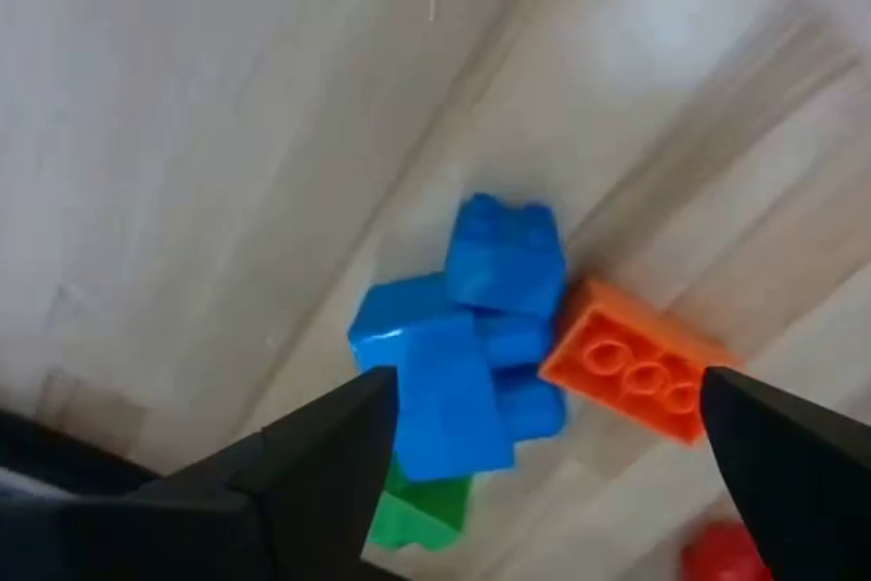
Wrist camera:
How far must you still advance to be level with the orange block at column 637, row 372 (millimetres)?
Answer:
about 54 millimetres
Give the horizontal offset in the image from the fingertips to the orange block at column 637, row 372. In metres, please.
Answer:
right 0.033 metres
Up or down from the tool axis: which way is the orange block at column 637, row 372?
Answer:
down
